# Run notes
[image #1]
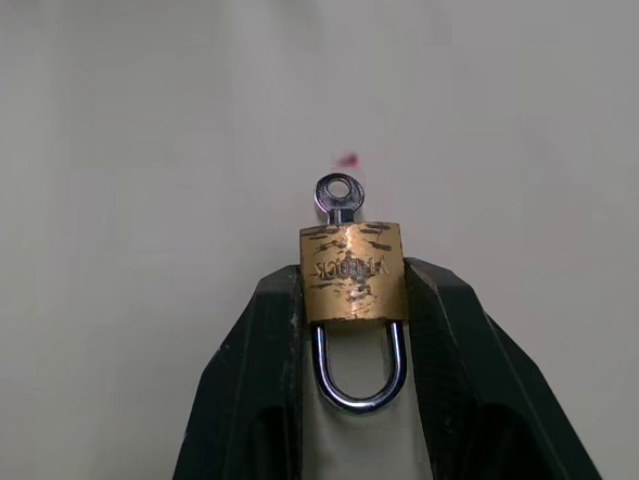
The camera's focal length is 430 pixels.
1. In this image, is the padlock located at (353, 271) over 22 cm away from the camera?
No.
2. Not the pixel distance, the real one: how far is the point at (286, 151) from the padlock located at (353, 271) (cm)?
distance from the point at (286, 151) to the padlock located at (353, 271) is roughly 4.4 cm
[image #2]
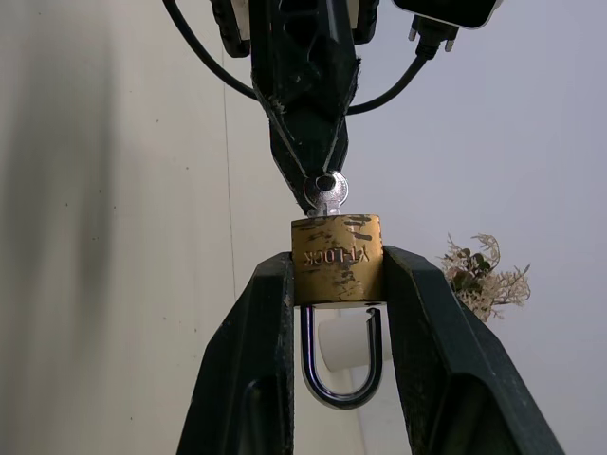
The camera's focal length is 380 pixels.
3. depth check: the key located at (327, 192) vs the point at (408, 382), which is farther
Comparing the key located at (327, 192) with the point at (408, 382), the object at greater depth is the key located at (327, 192).
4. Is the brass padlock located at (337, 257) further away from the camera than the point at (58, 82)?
No.
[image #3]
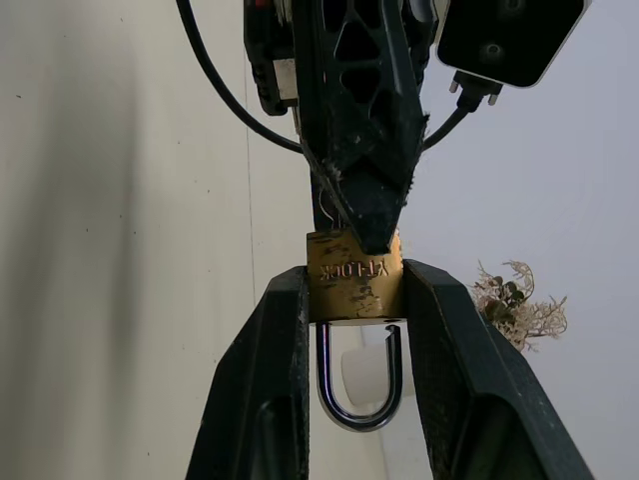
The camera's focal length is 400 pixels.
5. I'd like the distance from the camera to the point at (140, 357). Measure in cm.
In this image, the depth of the point at (140, 357) is roughly 19.9 cm.
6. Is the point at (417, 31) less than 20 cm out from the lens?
Yes.
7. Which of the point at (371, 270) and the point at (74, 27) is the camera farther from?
Between the point at (371, 270) and the point at (74, 27), the object deeper in the scene is the point at (74, 27).
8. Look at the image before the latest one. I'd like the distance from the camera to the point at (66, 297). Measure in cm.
The range from the camera to the point at (66, 297) is 17.1 cm.
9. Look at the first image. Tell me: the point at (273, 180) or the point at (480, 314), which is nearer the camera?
Comparing how far the point at (273, 180) and the point at (480, 314) are from the camera, the nearer is the point at (480, 314).
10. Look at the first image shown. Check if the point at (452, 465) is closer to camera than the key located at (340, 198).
Yes.
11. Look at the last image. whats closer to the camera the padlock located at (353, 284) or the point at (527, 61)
Comparing how far the padlock located at (353, 284) and the point at (527, 61) are from the camera, the nearer is the padlock located at (353, 284).
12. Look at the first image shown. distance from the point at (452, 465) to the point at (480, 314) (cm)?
A straight line from the point at (452, 465) to the point at (480, 314) would be 2.4 cm long.
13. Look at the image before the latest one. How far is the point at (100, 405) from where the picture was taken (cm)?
Judging by eye, the point at (100, 405) is 17.3 cm from the camera.
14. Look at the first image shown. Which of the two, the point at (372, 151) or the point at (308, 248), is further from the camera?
Comparing the point at (372, 151) with the point at (308, 248), the object at greater depth is the point at (372, 151).
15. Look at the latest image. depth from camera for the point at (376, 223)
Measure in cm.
Relative to the camera, the point at (376, 223) sits at a depth of 8.6 cm.
